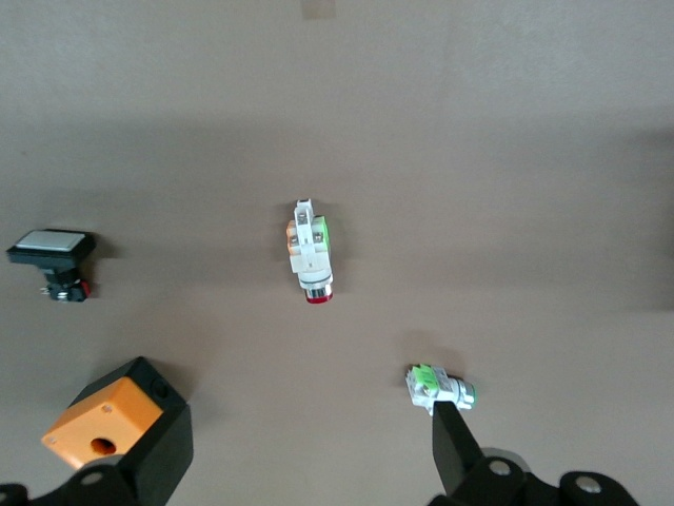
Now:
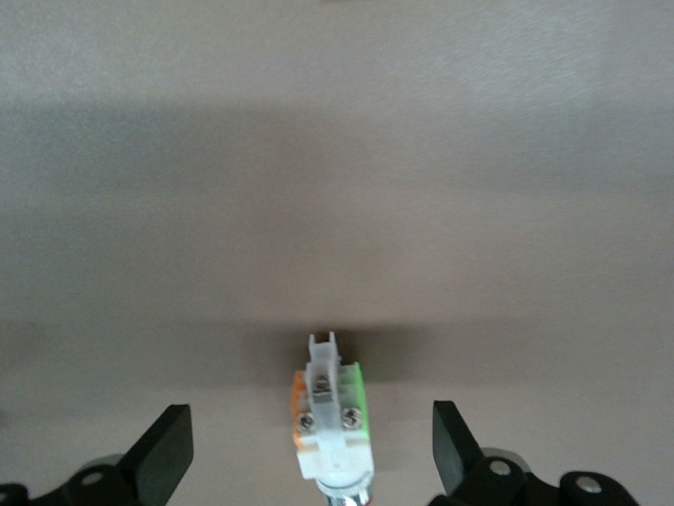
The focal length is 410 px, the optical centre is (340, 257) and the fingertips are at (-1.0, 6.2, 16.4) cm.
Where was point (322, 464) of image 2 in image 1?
[302, 262]
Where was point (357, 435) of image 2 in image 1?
[321, 246]
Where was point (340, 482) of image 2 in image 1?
[312, 278]
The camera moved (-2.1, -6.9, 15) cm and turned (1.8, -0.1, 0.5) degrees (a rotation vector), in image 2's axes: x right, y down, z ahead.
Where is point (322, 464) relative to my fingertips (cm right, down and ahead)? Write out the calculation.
In image 1: (302, 262)
Lens distortion: small
Corrected for the turn = (302, 262) rotated by (-1.8, 0.1, -0.5) degrees = (303, 275)
Parallax in y = 275 - 464 = -189 px
Pixels from centre = 275 - 257 = 18 px
Depth = (focal length · move down - pixels from centre · move ahead) / parallax = (410 · (-6.9) - 18 · 15) / (-189) = (-2829 - 270) / (-189) = -3099 / (-189) = 16.4 cm
Right of the camera = (x - centre x) · depth / focal length = (322 - 340) · 16.4 / 410 = -0.7 cm
Down from the camera = (y - centre y) · depth / focal length = (464 - 257) · 16.4 / 410 = 8.3 cm
From the fingertips = (right, down, depth) - fingertips = (-0.7, 8.3, 16.4) - (-1.0, 6.2, 16.4) = (0.3, 2.1, 0.0) cm
Between the fingers? no
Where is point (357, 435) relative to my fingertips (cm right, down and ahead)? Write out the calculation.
In image 1: (321, 246)
Lens distortion: small
Corrected for the turn = (321, 246) rotated by (-1.8, 0.1, -0.5) degrees = (322, 259)
Parallax in y = 259 - 435 = -176 px
Pixels from centre = 259 - 257 = 2 px
Depth = (focal length · move down - pixels from centre · move ahead) / parallax = (410 · (-6.9) - 2 · 15) / (-176) = (-2829 - 30) / (-176) = -2859 / (-176) = 16.2 cm
Right of the camera = (x - centre x) · depth / focal length = (357 - 340) · 16.2 / 410 = 0.7 cm
Down from the camera = (y - centre y) · depth / focal length = (435 - 257) · 16.2 / 410 = 7.0 cm
From the fingertips = (right, down, depth) - fingertips = (0.7, 7.0, 16.2) - (-1.0, 6.2, 16.4) = (1.7, 0.8, -0.2) cm
Between the fingers? yes
